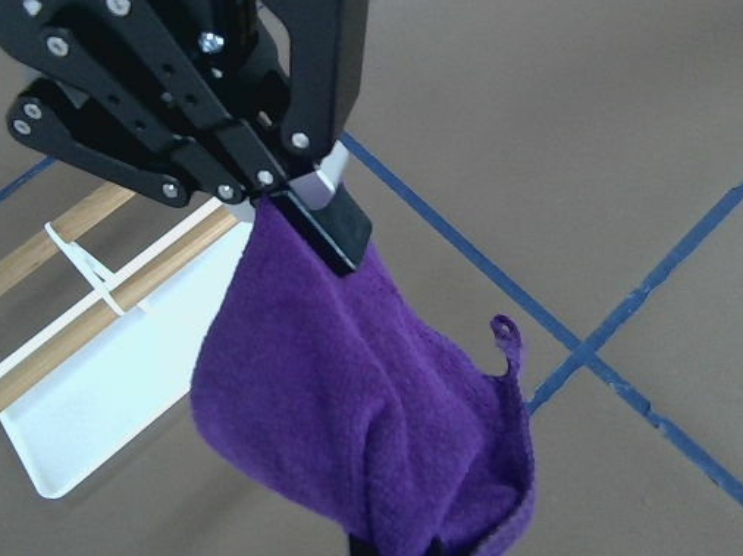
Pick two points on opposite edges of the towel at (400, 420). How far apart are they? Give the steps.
Real span ≈ 9.9 cm
Edges: (209, 331), (533, 483)
Apparent span = √((533 − 209)² + (483 − 331)²) = 358 px
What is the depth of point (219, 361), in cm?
18.4
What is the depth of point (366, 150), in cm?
53.2
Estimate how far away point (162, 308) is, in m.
0.496
